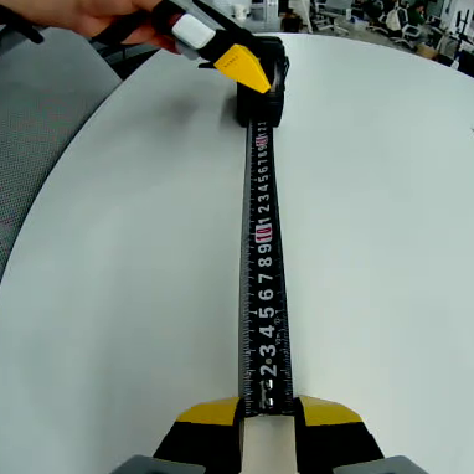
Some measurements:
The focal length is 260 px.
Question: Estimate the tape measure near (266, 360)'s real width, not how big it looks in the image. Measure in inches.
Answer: Somewhere near 0.9 in.

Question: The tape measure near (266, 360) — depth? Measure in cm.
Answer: It's roughly 11.9 cm from the lens.

